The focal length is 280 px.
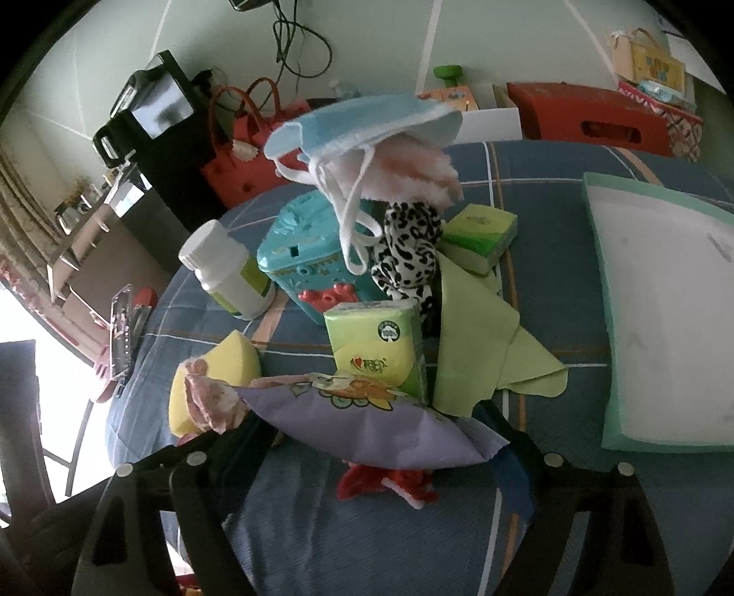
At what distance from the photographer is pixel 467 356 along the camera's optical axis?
0.147 m

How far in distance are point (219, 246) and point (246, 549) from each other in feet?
0.798

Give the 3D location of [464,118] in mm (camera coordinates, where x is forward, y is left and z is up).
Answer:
(352, -152, 334)

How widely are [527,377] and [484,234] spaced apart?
10.4 cm

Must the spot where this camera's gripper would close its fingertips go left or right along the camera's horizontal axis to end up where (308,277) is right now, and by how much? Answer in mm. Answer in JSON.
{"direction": "left", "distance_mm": 41}

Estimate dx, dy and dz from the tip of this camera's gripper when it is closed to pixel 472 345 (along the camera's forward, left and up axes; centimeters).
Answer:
(1.8, -5.4, 2.4)

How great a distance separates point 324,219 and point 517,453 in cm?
15.2

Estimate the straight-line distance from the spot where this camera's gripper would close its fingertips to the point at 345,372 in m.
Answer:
0.030

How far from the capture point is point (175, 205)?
530 mm

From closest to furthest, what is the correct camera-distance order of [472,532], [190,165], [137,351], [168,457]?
[168,457] → [472,532] → [137,351] → [190,165]

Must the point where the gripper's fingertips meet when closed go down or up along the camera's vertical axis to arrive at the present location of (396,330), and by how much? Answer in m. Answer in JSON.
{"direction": "up", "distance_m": 0.033}

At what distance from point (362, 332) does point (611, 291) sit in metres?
0.148

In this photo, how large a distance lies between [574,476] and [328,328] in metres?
0.130

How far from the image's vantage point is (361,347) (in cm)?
14.2

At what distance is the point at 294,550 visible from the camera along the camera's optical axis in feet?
0.418

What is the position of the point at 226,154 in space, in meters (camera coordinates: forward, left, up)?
(0.511, 0.339, 0.398)

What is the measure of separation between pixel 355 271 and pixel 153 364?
1.116 ft

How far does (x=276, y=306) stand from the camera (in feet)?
0.881

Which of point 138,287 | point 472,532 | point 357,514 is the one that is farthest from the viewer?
point 138,287

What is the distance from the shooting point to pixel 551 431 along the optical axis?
0.399 feet

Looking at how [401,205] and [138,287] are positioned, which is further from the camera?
[138,287]

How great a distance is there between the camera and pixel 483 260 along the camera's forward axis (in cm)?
17.8

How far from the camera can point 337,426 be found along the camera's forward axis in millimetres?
95

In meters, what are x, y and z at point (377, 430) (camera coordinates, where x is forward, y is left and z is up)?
(0.093, -0.002, -0.037)

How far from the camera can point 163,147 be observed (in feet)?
1.506

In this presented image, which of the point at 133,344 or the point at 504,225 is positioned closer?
the point at 504,225

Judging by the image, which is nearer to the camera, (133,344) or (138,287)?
(133,344)
